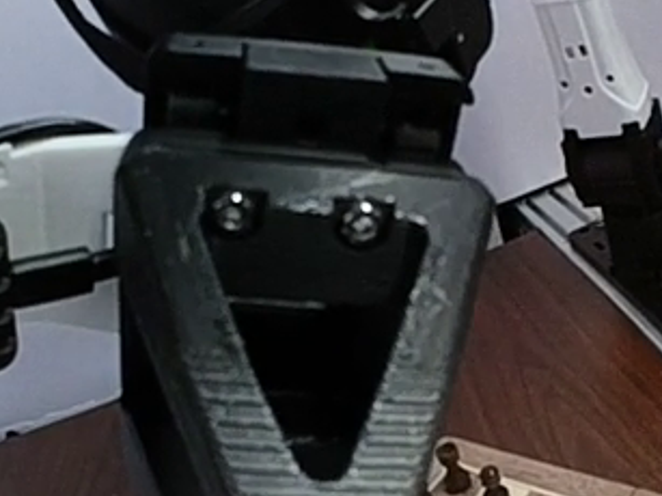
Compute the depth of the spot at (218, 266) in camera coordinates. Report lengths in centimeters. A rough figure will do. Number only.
12

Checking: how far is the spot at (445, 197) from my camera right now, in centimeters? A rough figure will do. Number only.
13

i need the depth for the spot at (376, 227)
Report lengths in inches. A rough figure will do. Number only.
5

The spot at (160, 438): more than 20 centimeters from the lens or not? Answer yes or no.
no

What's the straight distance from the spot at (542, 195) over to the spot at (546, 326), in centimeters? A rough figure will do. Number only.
24

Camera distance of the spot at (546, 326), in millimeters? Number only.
574

